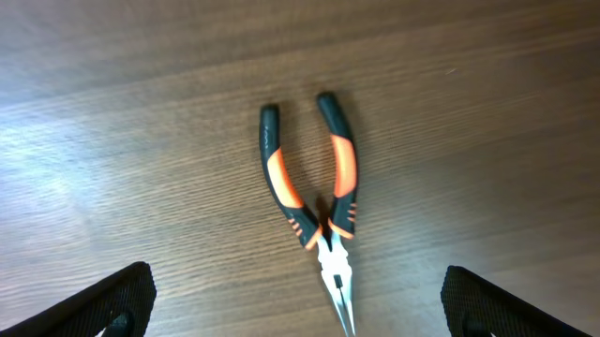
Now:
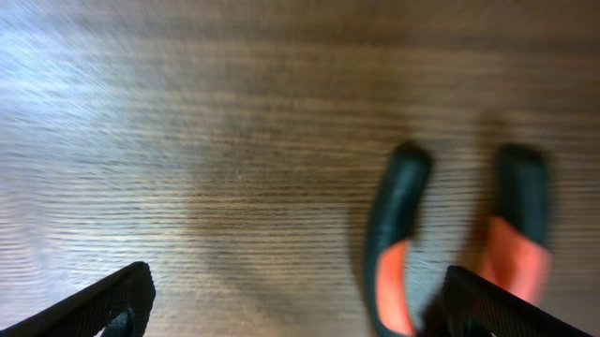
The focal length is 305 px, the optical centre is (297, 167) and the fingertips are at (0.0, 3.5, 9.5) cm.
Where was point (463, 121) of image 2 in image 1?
[295, 87]
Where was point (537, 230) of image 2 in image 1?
[339, 130]
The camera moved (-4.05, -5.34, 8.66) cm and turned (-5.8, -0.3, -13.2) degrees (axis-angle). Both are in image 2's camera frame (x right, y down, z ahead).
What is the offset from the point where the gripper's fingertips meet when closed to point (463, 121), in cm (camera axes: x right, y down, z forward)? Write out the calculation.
Same point in image 1: (295, 87)
Lens distortion: small
Corrected for the turn = (295, 87) rotated by (5.8, 0.3, 13.2) degrees = (319, 55)
Parallax in x = 319 - 463 = -144 px
Pixels from centre = 319 - 297 = 22 px
Depth = (focal length * move right - pixels from centre * move ahead) / parallax = (305 * (-4.05) - 22 * 8.66) / (-144) = (-1235.25 - 190.52) / (-144) = -1425.77 / (-144) = 9.9 cm
Right of the camera = (x - centre x) * depth / focal length = (463 - 297) * 9.9 / 305 = 5.4 cm
Down from the camera = (y - centre y) * depth / focal length = (121 - 167) * 9.9 / 305 = -1.5 cm
Offset = (right, down, depth) - fingertips = (5.4, -1.5, 9.9) - (0.0, 3.5, 9.5) = (5.4, -5.0, 0.4) cm
Between the fingers? no
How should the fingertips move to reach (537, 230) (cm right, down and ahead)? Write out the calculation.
Same point in image 1: (339, 130)
Lens distortion: small
Corrected for the turn = (339, 130) rotated by (5.8, 0.3, 13.2) degrees = (352, 109)
Parallax in x = 352 - 537 = -185 px
Pixels from centre = 352 - 297 = 55 px
Depth = (focal length * move right - pixels from centre * move ahead) / parallax = (305 * (-4.05) - 55 * 8.66) / (-185) = (-1235.25 - 476.3) / (-185) = -1711.55 / (-185) = 9.3 cm
Right of the camera = (x - centre x) * depth / focal length = (537 - 297) * 9.3 / 305 = 7.3 cm
Down from the camera = (y - centre y) * depth / focal length = (230 - 167) * 9.3 / 305 = 1.9 cm
Offset = (right, down, depth) - fingertips = (7.3, 1.9, 9.3) - (0.0, 3.5, 9.5) = (7.3, -1.6, -0.2) cm
Between the fingers? no
